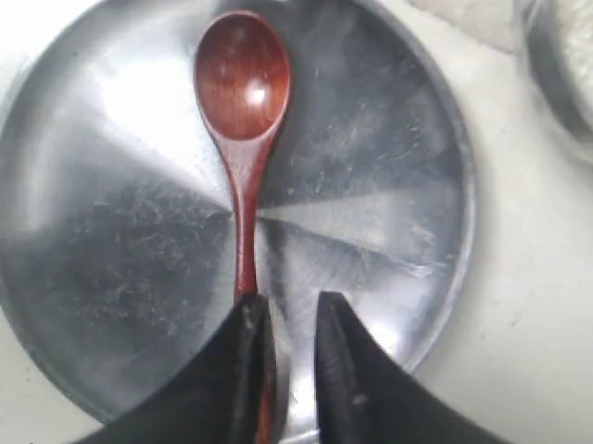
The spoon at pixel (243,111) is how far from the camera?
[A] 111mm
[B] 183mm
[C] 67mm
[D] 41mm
[B] 183mm
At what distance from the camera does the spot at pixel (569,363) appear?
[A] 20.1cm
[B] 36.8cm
[A] 20.1cm
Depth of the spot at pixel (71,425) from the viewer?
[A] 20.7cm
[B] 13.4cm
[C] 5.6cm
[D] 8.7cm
[A] 20.7cm
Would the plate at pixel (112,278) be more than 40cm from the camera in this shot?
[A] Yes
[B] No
[B] No
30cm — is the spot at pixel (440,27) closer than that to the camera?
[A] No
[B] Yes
[B] Yes
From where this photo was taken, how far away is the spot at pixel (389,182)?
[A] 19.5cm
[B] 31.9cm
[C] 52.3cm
[A] 19.5cm
